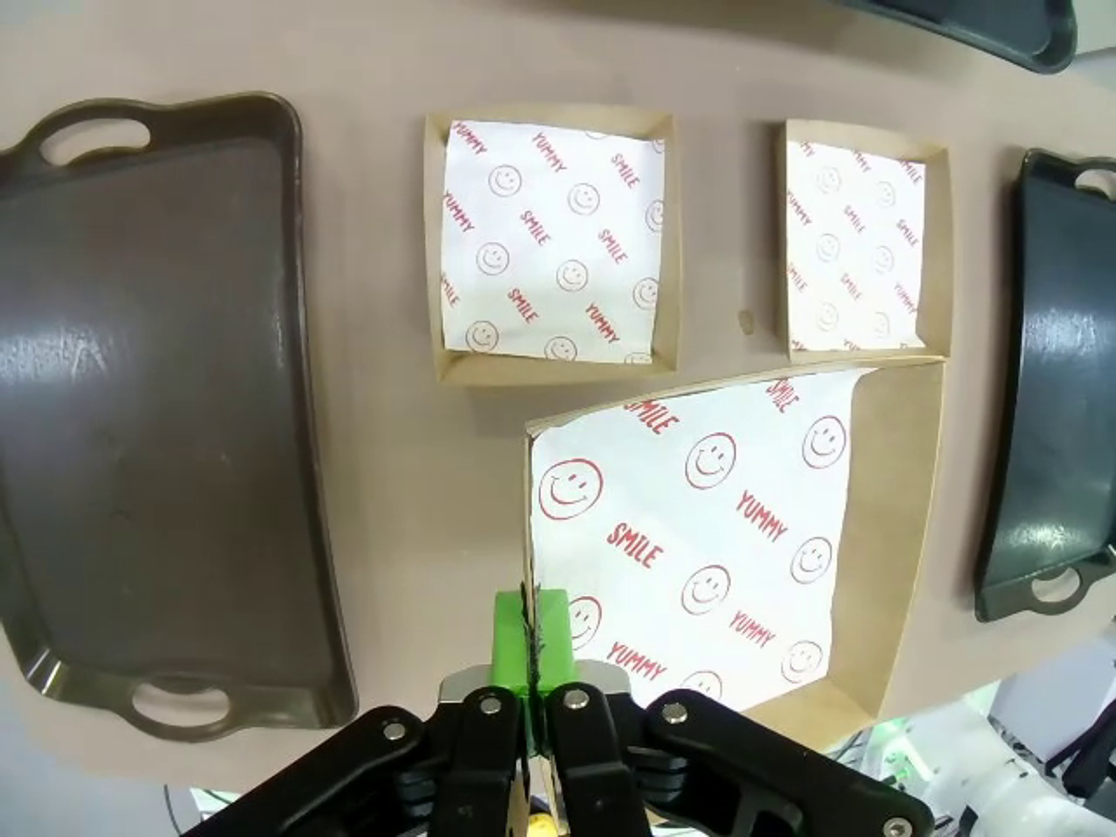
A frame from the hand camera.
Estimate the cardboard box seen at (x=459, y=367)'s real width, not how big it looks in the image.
Somewhere near 5.5 inches.

